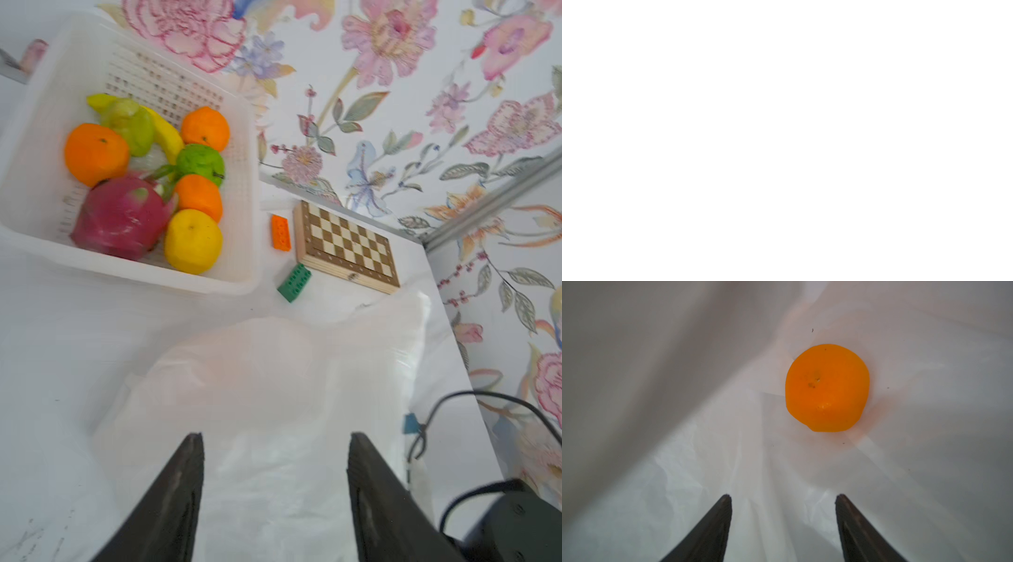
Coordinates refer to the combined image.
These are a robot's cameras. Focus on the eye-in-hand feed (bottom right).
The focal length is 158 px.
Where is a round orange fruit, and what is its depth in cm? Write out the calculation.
Pixel: (827, 387)
Endpoints: (785, 386), (869, 389)
Apparent span = sqrt((869 - 785)**2 + (389 - 386)**2) = 84 px
Physical span ~ 6.9 cm
Distance = focal length * physical span / apparent span = 158 * 6.9 / 84 = 13.0 cm
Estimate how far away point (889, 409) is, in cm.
13.3
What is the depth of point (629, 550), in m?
0.275
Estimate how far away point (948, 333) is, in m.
0.121
